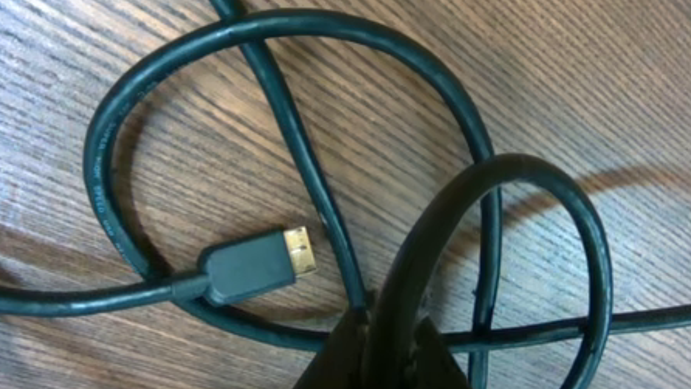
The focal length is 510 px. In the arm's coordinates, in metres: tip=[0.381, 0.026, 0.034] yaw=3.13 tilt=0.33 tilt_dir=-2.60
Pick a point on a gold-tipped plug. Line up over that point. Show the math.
Gold-tipped plug: pixel (261, 262)
Where the gripper would land: (346, 238)
Error right in the image ≈ -0.022 m
Error up in the image ≈ -0.001 m
Image right, in the arm's axes = (cos(yaw), sin(yaw)) = (cos(3.13), sin(3.13)) = (-1.000, 0.012)
Image up, in the arm's axes = (-sin(yaw), cos(yaw)) = (-0.012, -1.000)
Move = error right * image right + error up * image up = -0.022 * (-1.000, 0.012) + (-0.001) * (-0.012, -1.000) = (0.022, 0.001) m
Target = tip + move = (0.381, 0.026) + (0.022, 0.001) = (0.403, 0.027) m
Length of the move = sqrt(0.022^2 + 0.001^2) = 0.022 m
Lined up before the move (within 0.02 m)? 0.022 >= 0.02, so no
